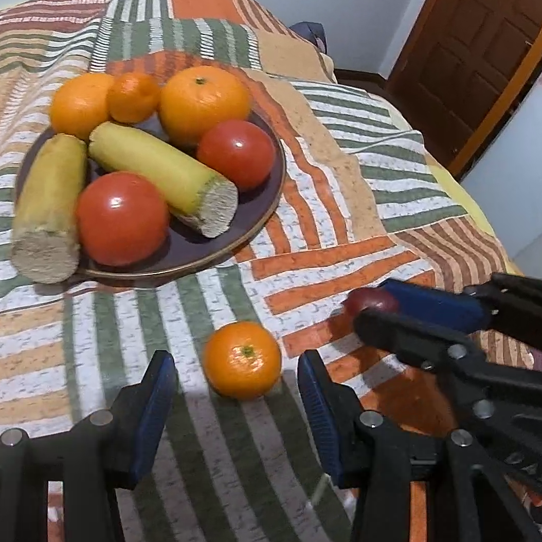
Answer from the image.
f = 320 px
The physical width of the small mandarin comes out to 3.4 cm.
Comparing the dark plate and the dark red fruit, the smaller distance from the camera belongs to the dark red fruit.
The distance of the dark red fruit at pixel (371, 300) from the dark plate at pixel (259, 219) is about 8.3 cm.
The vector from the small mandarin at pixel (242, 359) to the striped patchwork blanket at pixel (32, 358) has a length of 10.8 cm.
